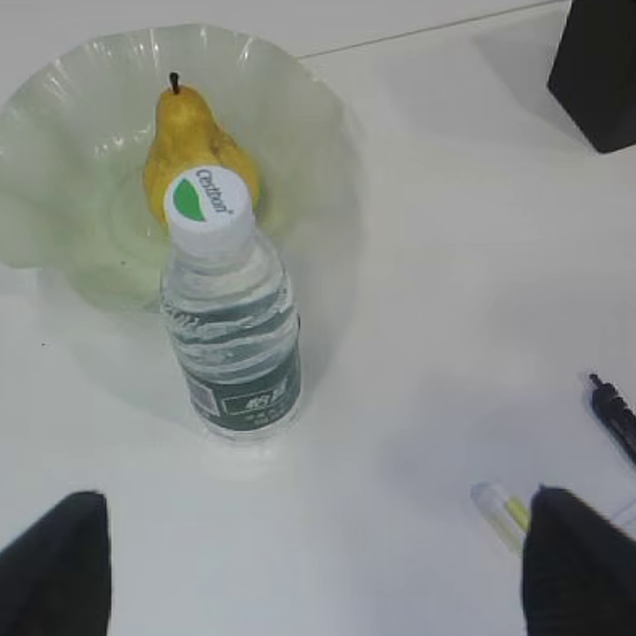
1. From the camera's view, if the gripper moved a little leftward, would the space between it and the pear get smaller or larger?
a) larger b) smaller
b)
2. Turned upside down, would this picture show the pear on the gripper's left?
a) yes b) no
b)
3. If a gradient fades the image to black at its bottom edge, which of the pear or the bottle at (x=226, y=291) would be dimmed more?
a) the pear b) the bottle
b)
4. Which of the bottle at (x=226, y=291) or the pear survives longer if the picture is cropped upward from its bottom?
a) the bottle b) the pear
b)
